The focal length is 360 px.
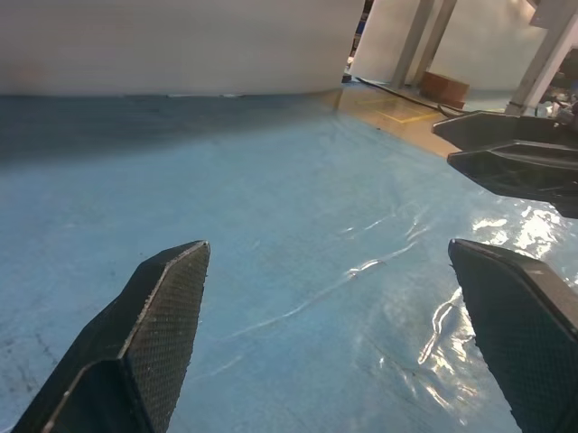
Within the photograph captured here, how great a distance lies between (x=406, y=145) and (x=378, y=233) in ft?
1.055

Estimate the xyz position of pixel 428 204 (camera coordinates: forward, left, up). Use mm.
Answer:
(411, -162, 18)

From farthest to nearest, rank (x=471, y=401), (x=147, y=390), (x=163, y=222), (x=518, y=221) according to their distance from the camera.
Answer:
1. (x=518, y=221)
2. (x=163, y=222)
3. (x=471, y=401)
4. (x=147, y=390)

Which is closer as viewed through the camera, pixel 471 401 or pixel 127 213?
pixel 471 401

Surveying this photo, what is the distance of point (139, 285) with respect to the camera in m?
0.074

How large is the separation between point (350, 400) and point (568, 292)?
0.141m

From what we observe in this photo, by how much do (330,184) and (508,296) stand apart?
33.5cm

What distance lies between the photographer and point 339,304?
0.242m

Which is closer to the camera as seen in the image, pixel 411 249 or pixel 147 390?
pixel 147 390

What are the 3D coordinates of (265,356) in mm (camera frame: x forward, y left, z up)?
(199, 13, -77)

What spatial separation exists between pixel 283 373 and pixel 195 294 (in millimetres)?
118

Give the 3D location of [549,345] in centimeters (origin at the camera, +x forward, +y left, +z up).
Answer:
(6.5, -4.8, -2.3)

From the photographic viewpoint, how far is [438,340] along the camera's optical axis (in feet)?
0.753

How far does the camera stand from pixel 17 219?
25.9 centimetres

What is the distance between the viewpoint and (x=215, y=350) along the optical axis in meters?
0.197

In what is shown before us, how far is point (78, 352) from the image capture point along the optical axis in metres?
0.060

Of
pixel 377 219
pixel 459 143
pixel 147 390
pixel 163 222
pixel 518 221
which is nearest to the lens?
pixel 147 390

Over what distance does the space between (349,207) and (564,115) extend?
197 mm

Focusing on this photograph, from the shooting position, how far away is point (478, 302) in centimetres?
8.9

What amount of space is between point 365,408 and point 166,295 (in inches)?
5.83

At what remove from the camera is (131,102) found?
0.523 metres

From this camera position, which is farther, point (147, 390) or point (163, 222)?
point (163, 222)

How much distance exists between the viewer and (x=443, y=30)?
0.997 meters
